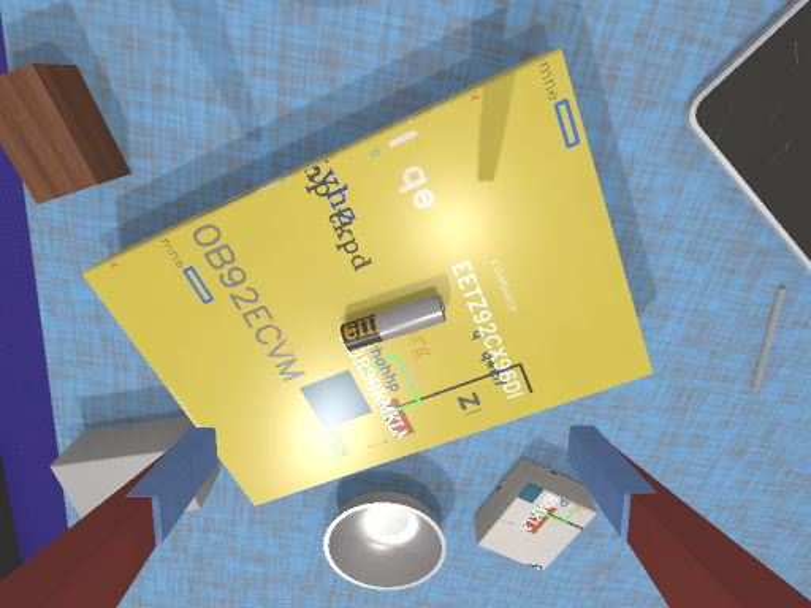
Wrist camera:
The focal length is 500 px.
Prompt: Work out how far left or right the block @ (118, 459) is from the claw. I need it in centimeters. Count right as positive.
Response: -16.3

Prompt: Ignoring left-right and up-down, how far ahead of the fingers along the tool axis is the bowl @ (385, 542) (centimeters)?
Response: 21.6

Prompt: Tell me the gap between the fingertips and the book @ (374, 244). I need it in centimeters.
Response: 13.6

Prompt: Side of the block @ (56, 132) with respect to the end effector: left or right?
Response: left

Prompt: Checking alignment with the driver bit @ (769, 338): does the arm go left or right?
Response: right

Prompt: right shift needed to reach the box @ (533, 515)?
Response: Yes

